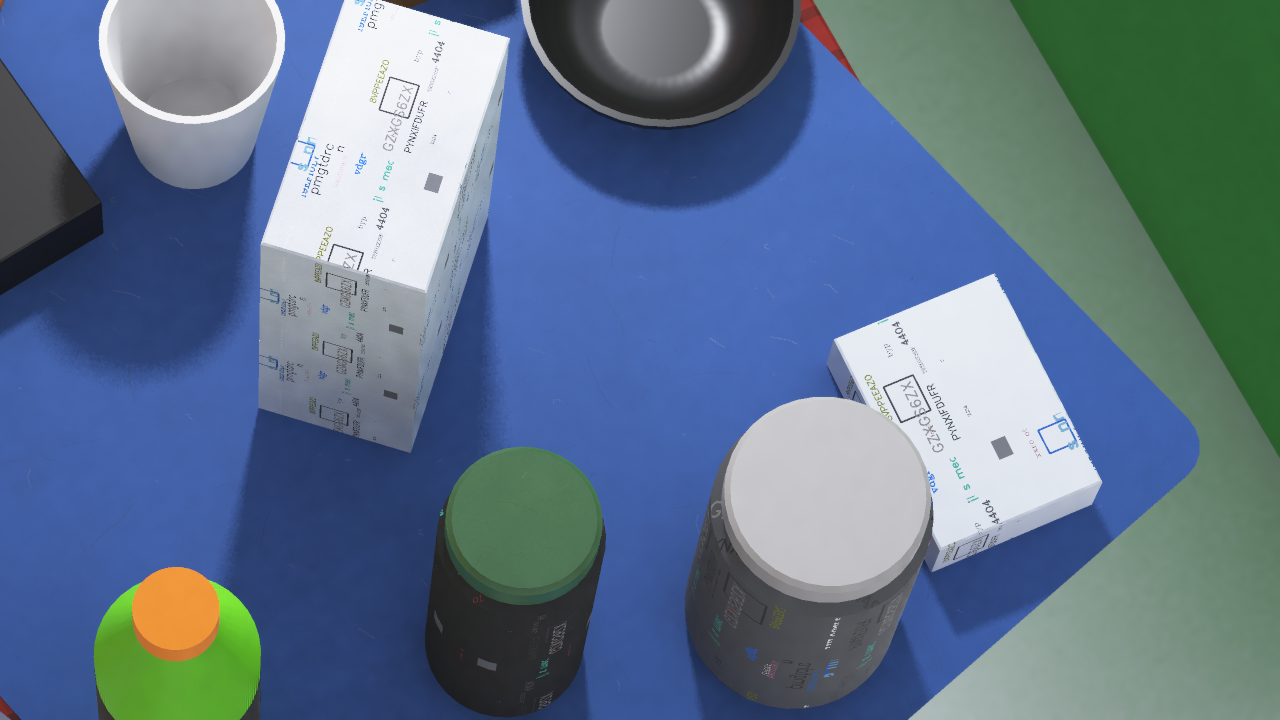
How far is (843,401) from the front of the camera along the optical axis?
1814 mm

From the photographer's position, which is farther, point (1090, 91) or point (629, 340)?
point (1090, 91)

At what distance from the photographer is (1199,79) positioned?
2544mm

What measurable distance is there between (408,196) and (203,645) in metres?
0.180

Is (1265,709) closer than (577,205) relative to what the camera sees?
No

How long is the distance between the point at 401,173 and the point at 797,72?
0.262 metres

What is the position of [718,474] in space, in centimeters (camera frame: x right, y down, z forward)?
(2.8, 4.1, 182.1)

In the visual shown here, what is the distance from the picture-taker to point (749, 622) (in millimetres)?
1836

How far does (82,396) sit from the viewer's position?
194.0 cm

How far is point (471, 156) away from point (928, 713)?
865 mm

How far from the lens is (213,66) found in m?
1.977

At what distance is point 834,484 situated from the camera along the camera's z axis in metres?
1.803

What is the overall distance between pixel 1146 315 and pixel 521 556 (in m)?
0.977

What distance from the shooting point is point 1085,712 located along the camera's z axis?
2.614 meters

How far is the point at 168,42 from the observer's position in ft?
6.427

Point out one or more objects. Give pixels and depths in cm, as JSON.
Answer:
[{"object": "box", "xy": [378, 221], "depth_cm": 179.3}, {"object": "bottle", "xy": [177, 652], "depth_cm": 173.4}]

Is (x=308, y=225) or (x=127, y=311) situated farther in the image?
(x=127, y=311)

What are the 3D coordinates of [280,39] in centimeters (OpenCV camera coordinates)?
(-13.5, -12.1, 190.3)
